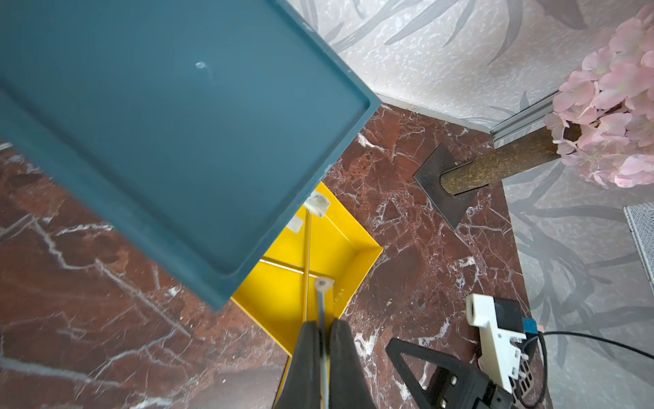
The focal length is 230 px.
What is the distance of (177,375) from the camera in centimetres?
27.3

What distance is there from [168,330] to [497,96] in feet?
2.633

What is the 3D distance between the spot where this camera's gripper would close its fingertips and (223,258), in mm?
66

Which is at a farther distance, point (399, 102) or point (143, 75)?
point (399, 102)

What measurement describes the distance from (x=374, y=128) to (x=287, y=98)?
1.190 ft

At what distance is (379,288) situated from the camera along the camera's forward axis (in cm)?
40.5

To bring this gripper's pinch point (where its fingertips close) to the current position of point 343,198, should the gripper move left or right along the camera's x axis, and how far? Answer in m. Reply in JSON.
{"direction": "right", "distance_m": 0.032}

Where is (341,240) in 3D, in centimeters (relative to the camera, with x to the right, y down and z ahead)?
(2.8, 6.0, 39.5)

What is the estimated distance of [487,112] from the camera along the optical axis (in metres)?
0.635

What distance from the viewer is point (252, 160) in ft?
0.467

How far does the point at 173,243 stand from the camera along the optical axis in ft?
0.376

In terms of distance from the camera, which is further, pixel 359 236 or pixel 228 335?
pixel 359 236

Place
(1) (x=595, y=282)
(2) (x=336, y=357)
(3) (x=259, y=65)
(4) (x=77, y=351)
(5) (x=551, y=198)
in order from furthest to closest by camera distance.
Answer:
(5) (x=551, y=198) → (1) (x=595, y=282) → (4) (x=77, y=351) → (3) (x=259, y=65) → (2) (x=336, y=357)

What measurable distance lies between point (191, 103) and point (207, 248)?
0.082 meters

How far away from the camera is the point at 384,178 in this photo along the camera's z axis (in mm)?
469

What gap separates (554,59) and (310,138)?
0.636 m

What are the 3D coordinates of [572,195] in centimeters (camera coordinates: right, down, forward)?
(59.0, -1.9, 54.5)

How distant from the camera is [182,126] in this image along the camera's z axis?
0.131 meters

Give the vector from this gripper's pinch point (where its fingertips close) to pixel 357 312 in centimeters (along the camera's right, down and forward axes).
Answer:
(5.2, 11.8, 28.4)

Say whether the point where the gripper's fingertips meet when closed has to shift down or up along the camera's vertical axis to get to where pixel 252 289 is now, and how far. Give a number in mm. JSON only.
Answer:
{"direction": "down", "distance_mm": 63}

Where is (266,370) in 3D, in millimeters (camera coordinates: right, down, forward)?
(-80, 211, 309)

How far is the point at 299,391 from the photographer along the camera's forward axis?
6.0cm

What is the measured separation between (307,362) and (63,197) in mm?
372

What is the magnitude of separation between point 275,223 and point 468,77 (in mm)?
590

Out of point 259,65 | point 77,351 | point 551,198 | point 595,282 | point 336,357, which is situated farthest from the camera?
point 551,198

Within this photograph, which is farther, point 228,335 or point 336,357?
point 228,335

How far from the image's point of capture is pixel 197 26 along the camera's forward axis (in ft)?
0.491
